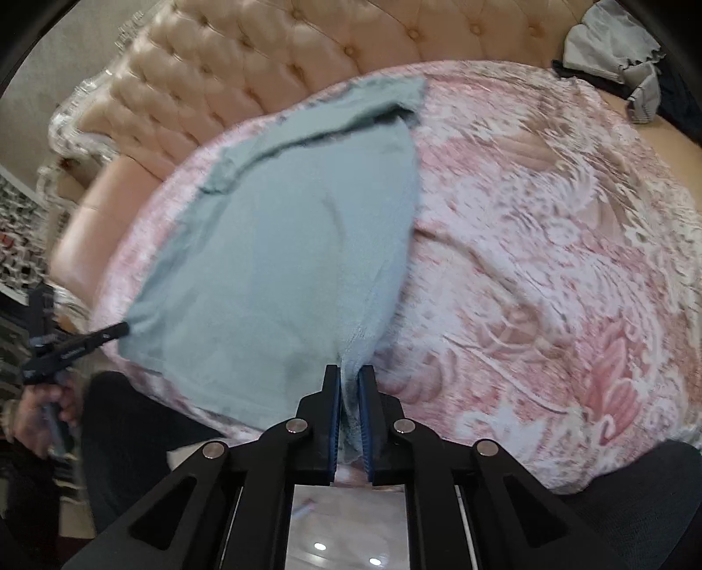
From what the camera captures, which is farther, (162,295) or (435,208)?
(162,295)

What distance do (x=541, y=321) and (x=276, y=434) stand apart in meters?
0.14

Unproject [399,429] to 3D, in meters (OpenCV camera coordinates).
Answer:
(0.016, 0.040, 0.078)

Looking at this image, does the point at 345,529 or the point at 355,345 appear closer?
the point at 355,345

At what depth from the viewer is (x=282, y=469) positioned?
6.1 cm

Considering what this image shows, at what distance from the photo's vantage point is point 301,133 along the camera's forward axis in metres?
0.30

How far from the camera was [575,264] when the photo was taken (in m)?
0.13

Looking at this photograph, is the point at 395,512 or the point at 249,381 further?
the point at 395,512

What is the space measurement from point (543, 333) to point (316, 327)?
5.70 inches

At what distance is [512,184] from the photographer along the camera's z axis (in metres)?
0.17

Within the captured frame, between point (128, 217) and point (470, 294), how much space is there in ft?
3.43

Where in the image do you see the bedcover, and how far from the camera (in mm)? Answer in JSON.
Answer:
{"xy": [548, 263], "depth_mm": 136}

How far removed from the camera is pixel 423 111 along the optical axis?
0.831ft

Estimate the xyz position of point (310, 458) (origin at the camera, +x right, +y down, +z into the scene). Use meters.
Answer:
(-0.011, 0.047, 0.072)

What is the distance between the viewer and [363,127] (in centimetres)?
26.5

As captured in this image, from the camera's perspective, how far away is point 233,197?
1.092ft

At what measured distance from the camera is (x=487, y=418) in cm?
12.9

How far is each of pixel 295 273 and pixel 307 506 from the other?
71.2cm
